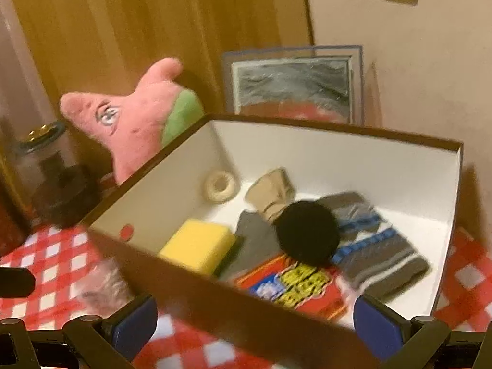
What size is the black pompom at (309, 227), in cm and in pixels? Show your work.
Real size: about 6.5 cm
Opposite edges: (293, 258), (321, 205)
Size in pixels = sqrt((321 - 293)^2 + (258 - 205)^2) = 60 px
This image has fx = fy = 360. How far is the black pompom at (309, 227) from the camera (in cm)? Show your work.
Distance from the camera = focal length * real size / size in pixels = 360 * 6.5 / 60 = 39.0 cm
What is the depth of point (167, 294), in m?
0.328
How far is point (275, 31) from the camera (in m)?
0.596
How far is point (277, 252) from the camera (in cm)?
40.2
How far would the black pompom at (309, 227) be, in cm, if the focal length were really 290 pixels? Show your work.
Distance from the camera = focal length * real size / size in pixels = 290 * 6.5 / 60 = 31.4 cm
